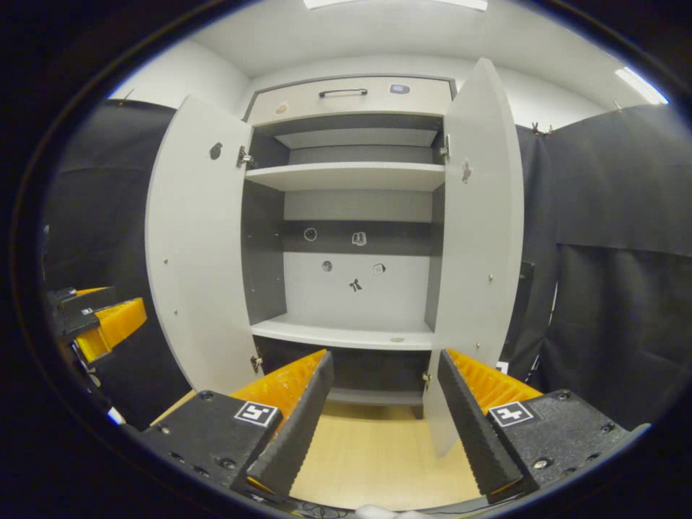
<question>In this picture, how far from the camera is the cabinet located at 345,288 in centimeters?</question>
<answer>Approximately 84.5 cm</answer>
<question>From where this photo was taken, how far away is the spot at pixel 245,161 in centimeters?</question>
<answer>Approximately 48.7 cm</answer>
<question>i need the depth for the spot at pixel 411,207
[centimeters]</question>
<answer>Approximately 74.4 cm</answer>
